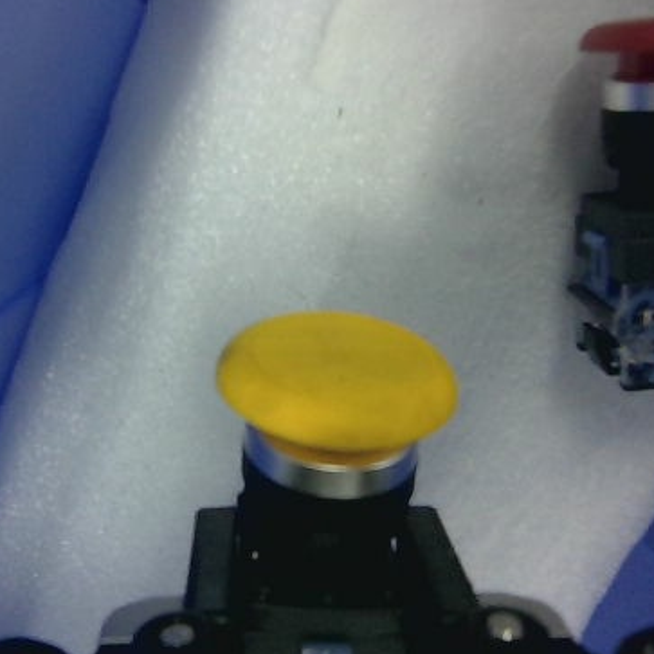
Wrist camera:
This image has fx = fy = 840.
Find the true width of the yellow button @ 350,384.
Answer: 1.5 in.
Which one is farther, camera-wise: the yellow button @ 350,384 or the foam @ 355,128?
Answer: The foam.
